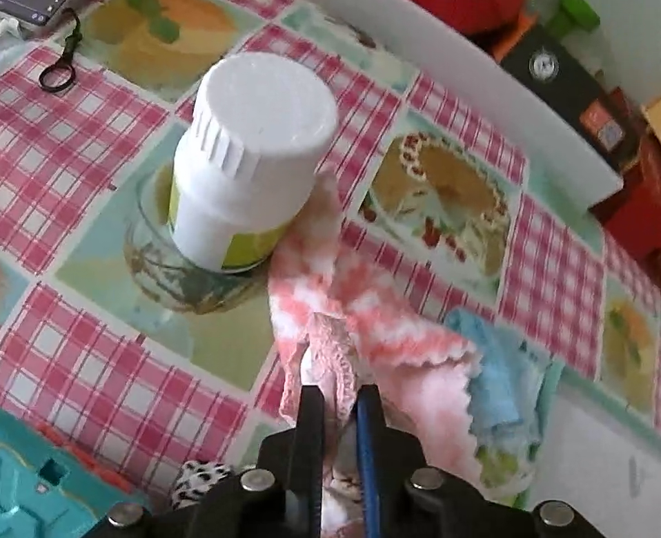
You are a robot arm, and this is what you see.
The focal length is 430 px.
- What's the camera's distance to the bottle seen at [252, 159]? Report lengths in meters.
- 0.129 metres.
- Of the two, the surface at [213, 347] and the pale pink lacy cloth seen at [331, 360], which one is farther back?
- The surface at [213, 347].
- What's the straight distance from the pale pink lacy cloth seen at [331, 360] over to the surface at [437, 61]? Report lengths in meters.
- 0.349 metres.
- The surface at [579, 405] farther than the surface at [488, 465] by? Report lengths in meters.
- 0.083 metres.
